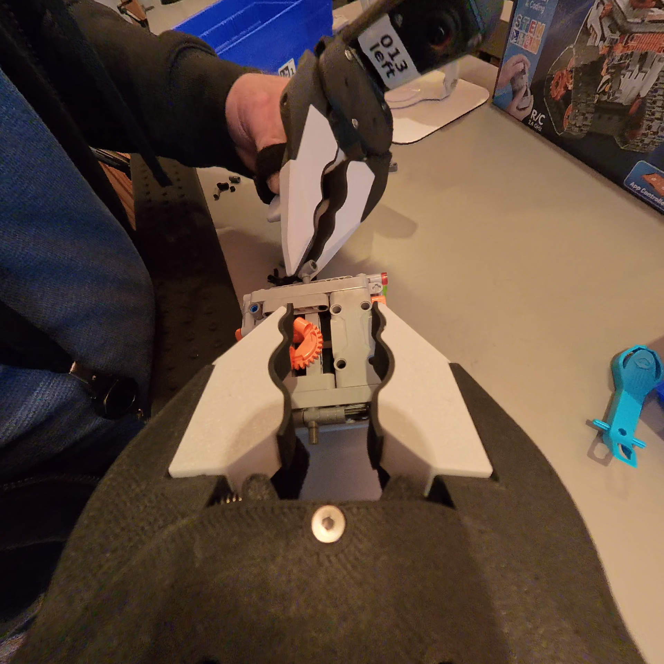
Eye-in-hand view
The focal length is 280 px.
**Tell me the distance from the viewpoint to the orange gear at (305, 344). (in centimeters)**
14.7 centimeters

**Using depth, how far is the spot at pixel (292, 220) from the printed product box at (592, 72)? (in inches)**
13.7 inches

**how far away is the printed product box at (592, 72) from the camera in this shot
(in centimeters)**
26.9 centimeters

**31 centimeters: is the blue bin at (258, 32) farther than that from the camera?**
Yep

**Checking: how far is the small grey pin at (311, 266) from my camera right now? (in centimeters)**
17.1 centimeters

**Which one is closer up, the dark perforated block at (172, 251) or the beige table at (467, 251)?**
The beige table

